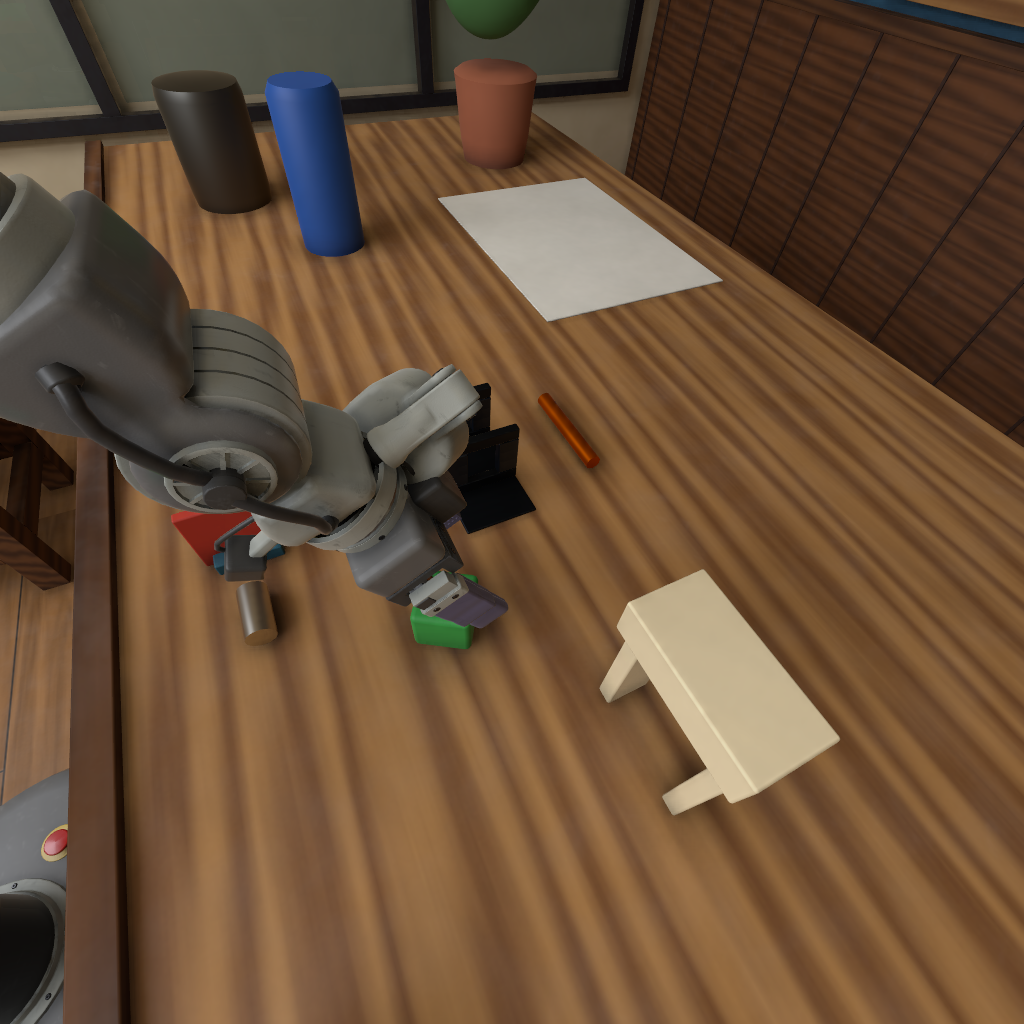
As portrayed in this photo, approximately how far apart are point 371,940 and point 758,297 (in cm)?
95.4

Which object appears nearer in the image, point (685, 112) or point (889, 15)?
point (889, 15)

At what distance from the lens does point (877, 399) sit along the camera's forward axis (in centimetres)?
69.5

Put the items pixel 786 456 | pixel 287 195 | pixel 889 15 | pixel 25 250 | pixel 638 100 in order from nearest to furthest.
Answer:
pixel 25 250, pixel 786 456, pixel 287 195, pixel 889 15, pixel 638 100

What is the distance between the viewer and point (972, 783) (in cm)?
40.3

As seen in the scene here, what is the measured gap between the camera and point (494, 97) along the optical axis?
1.009 meters

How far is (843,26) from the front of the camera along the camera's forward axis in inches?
64.12

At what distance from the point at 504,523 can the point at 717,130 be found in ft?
8.012

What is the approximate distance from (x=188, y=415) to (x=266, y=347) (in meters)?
0.054

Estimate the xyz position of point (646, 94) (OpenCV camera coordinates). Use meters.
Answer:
(0.638, -1.979, 2.422)

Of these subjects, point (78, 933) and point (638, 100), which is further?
point (638, 100)

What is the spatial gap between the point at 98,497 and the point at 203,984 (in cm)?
43.1

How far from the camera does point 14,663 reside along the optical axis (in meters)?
1.184

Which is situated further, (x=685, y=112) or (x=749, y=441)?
(x=685, y=112)

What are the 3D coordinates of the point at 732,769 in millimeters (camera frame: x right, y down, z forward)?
(114, 133, 263)

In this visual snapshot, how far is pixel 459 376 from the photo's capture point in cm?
26.8

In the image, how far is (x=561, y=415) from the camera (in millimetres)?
616

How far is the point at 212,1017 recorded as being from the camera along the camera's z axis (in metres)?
0.303

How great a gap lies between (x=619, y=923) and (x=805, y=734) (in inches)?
7.49

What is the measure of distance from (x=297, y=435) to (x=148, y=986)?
1.173ft

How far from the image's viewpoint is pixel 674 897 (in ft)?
1.145

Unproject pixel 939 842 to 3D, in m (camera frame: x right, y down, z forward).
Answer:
(0.316, 0.244, 0.377)

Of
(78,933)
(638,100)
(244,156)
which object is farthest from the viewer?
(638,100)
